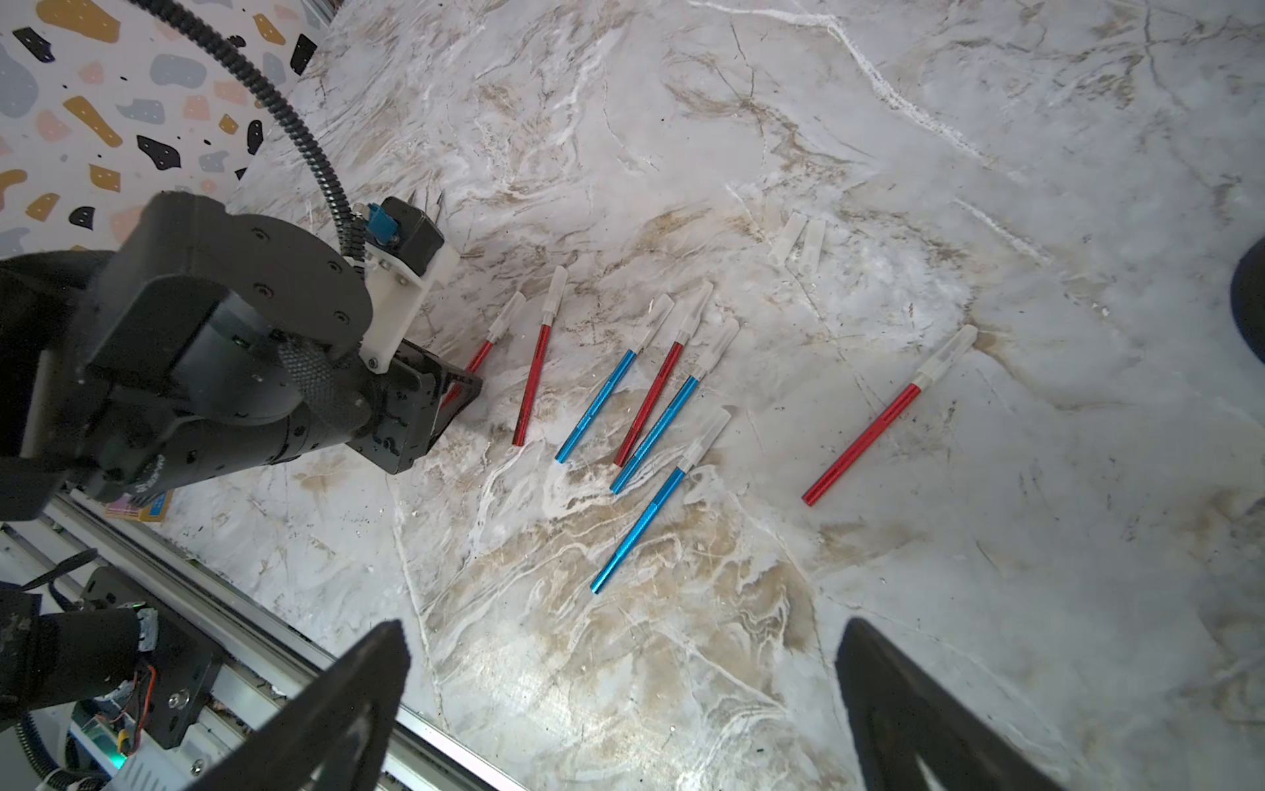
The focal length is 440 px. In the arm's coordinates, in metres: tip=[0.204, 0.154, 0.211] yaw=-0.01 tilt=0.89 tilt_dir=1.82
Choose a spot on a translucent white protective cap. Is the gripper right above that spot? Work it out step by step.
Translucent white protective cap: at (946, 355)
Spot straight below the gripper: (723, 608)
Gap right in the picture ≈ 0.146 m
Gap up in the picture ≈ 0.133 m
Picture right, in the arm's axes = (cos(yaw), sin(yaw)) = (cos(-0.01), sin(-0.01)) = (1.000, -0.010)
Picture up, in the arm's axes = (-sin(yaw), cos(yaw)) = (0.010, 1.000)
Move = gap right × picture right + gap up × picture up = 0.146 × (1.000, -0.010) + 0.133 × (0.010, 1.000) = (0.147, 0.132) m
Goal = tip + move = (0.204, 0.154) + (0.147, 0.132) = (0.351, 0.286) m
Distance to move = √(0.147² + 0.132²) = 0.198 m
Lined up (within 0.02 m)? 0.198 ≥ 0.02, so no
